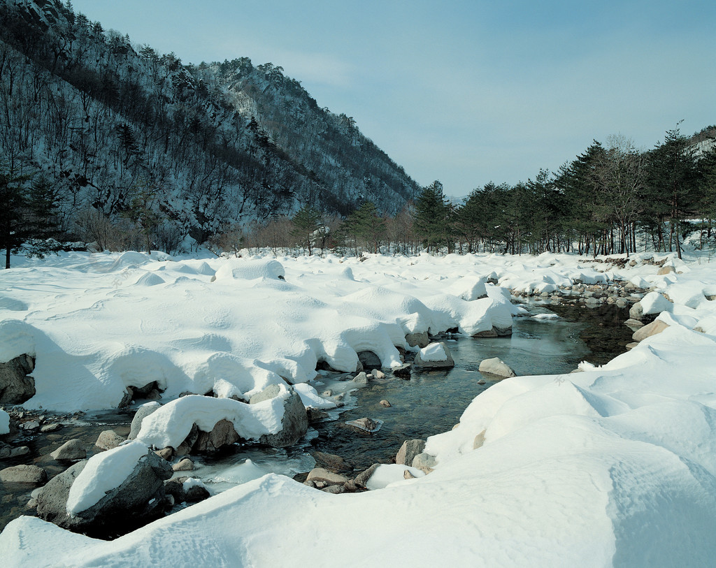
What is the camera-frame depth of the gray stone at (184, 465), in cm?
585.5
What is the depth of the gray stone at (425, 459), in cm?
551.6
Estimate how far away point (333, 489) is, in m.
5.172
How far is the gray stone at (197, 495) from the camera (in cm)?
518.0
